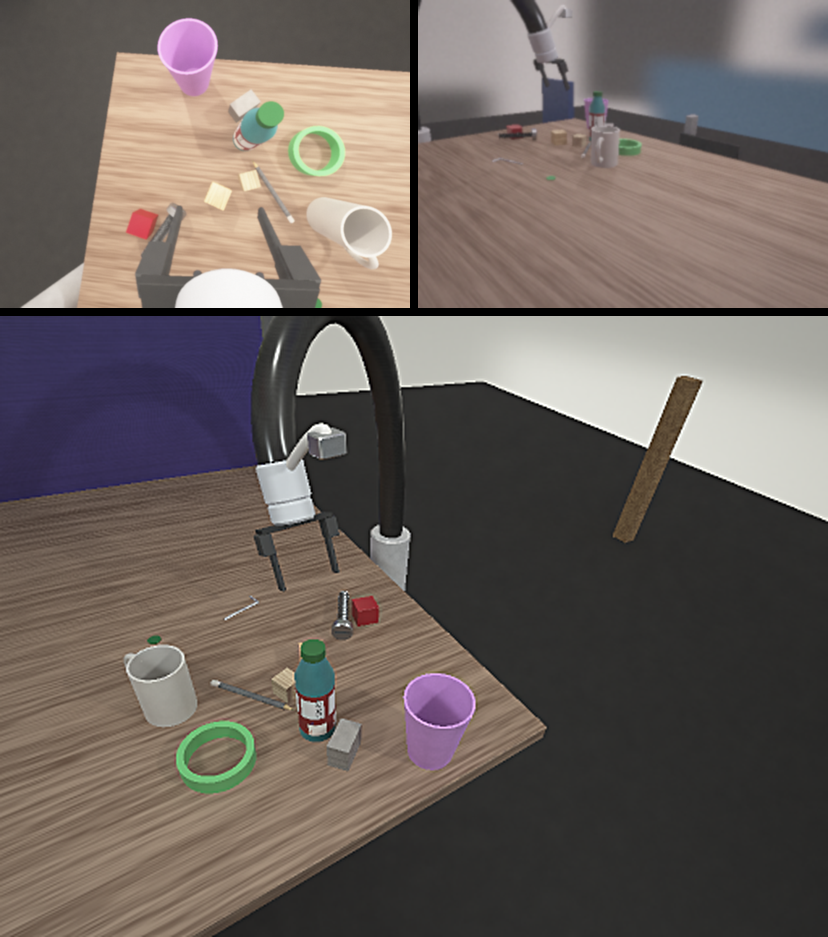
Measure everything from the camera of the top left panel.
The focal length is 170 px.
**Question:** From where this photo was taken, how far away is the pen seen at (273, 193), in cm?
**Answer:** about 33.6cm

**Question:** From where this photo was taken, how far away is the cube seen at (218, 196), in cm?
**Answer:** about 31.1cm

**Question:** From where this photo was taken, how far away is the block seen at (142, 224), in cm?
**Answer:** about 31.1cm

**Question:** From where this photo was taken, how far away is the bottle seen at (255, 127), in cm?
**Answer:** about 22.5cm

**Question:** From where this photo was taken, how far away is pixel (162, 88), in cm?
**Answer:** about 37.6cm

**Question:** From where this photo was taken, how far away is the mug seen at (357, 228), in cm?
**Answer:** about 29.7cm

